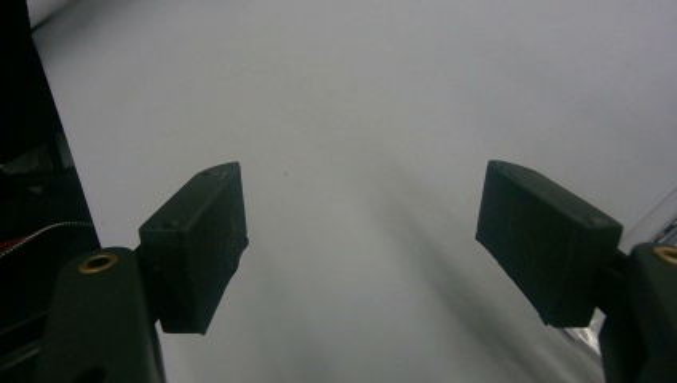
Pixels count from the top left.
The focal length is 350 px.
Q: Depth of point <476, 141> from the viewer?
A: It's roughly 0.166 meters from the lens.
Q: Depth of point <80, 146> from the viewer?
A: It's roughly 0.253 meters from the lens.
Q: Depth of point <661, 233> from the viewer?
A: It's roughly 0.129 meters from the lens.
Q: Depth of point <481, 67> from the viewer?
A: It's roughly 0.183 meters from the lens.
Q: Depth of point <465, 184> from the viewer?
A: It's roughly 0.158 meters from the lens.
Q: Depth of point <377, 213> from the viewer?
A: It's roughly 0.165 meters from the lens.
